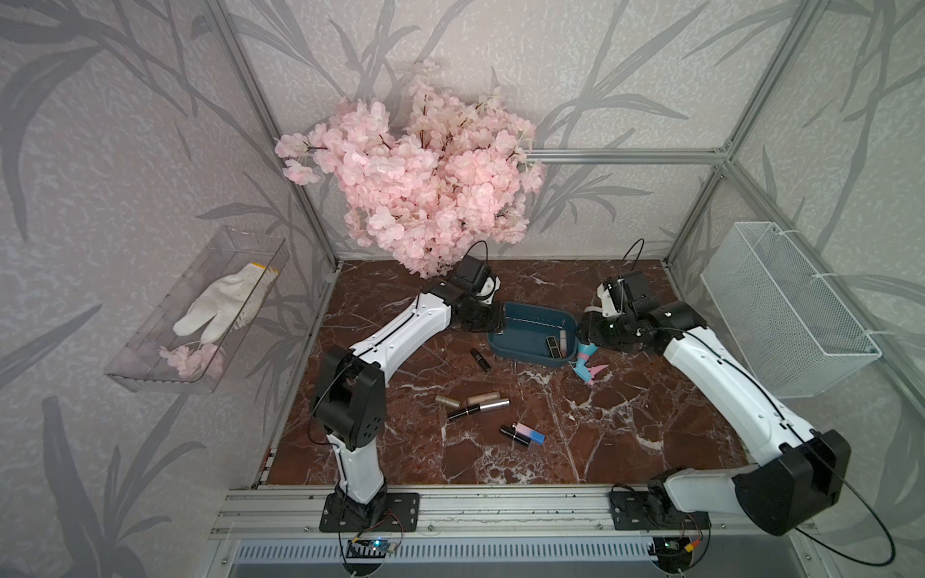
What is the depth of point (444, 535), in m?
0.729
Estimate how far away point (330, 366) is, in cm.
48.7
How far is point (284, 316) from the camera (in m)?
0.996
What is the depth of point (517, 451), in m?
0.835
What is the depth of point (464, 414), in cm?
87.5
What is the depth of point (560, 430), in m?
0.866
